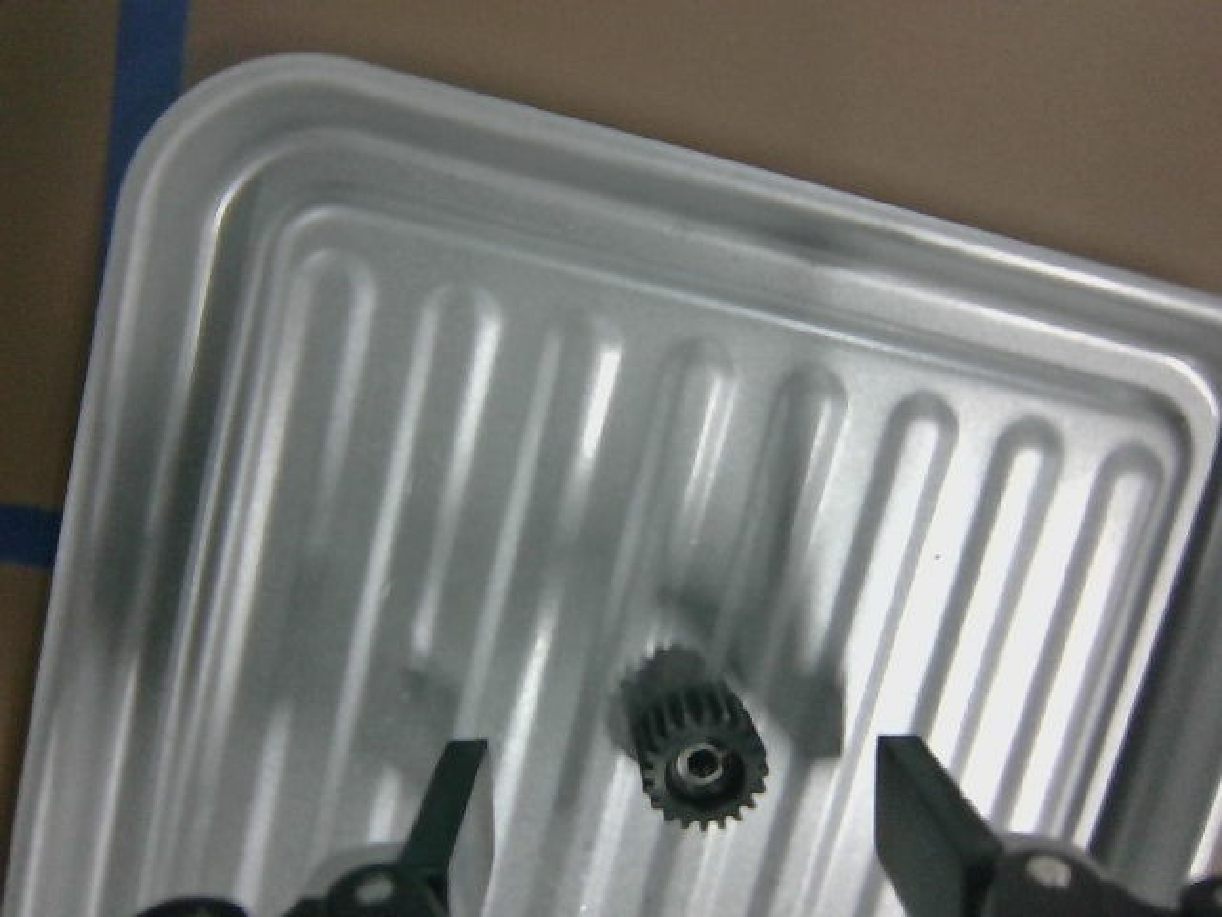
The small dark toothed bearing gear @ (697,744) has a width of 0.020 m.
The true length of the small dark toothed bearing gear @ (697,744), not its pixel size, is 0.028 m.
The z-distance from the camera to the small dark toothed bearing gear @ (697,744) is 0.148 m.
